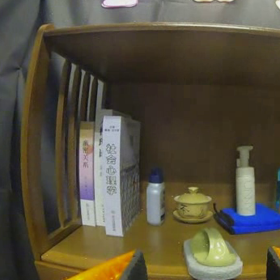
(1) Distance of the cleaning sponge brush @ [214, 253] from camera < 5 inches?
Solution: no
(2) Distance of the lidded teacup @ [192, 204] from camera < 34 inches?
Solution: yes
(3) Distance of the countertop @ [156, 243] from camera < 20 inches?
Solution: yes
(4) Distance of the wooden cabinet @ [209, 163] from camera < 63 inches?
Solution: yes
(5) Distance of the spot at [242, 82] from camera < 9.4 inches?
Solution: no
